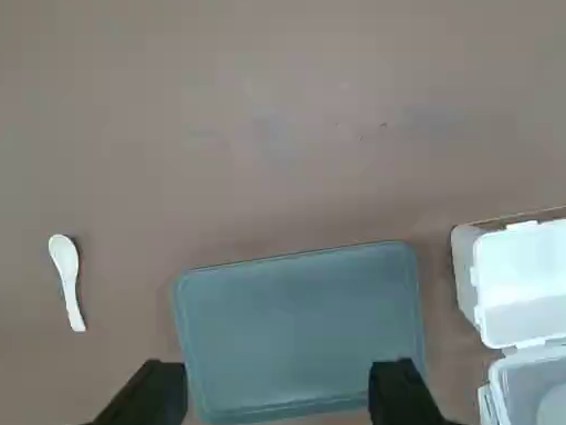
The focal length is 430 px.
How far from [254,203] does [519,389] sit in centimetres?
49.4

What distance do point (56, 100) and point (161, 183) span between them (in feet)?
0.569

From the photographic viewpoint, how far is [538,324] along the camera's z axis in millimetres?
530

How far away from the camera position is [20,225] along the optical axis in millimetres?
620

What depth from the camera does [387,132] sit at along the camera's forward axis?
57.9 cm

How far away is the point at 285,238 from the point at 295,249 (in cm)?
2.1

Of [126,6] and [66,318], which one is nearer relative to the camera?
[126,6]

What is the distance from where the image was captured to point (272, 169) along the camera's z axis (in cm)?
59.3

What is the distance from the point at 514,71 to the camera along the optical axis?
55.9 centimetres

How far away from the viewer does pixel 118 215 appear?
611 mm

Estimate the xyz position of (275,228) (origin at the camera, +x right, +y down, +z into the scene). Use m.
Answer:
(-0.009, 0.023, 0.604)

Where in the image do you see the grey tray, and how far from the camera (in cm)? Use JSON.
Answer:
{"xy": [300, 329], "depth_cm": 61.9}

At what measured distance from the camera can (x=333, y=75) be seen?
1.877ft

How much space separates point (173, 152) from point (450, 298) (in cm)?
44.6

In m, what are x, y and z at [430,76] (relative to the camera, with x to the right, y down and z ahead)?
(0.197, -0.180, 0.566)

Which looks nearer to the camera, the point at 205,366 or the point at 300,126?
the point at 300,126

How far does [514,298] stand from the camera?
0.598m
